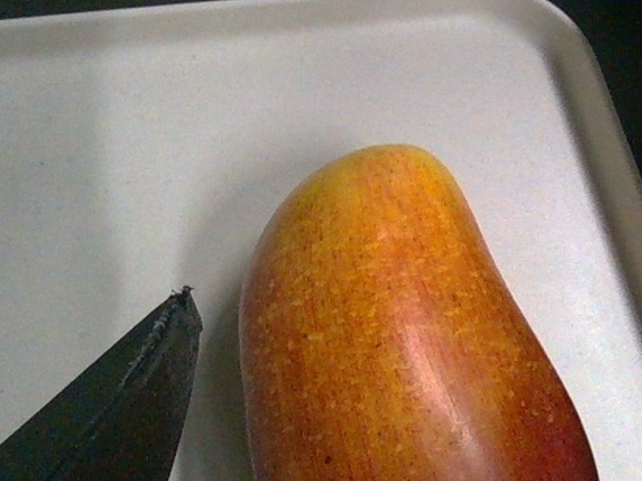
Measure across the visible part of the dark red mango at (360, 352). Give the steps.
True span: about 5.2 cm
Opposite edges: (241, 363), (535, 337)
Span in the image = sqrt((535 - 241)^2 + (363 - 337)^2) = 295 px
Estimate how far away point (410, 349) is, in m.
0.101
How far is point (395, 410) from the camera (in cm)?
9.6
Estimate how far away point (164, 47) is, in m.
0.187
